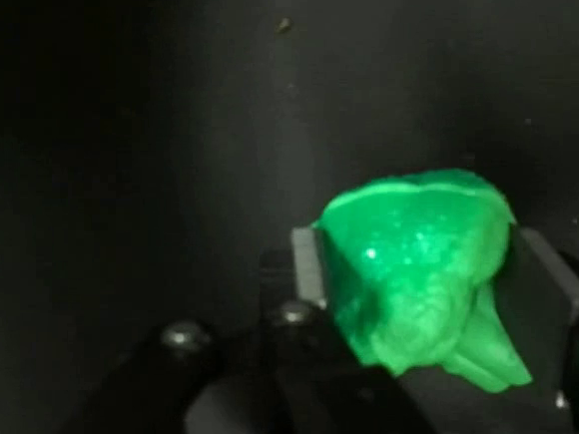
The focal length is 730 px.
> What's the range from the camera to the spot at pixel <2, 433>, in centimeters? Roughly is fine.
~15 centimeters
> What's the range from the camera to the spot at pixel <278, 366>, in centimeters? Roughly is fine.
~12 centimeters
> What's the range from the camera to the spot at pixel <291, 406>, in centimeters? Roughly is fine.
~11 centimeters
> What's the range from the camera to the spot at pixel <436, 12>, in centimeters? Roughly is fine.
~18 centimeters
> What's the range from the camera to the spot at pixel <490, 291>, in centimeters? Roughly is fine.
~17 centimeters
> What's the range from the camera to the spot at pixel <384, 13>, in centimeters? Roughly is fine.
~18 centimeters
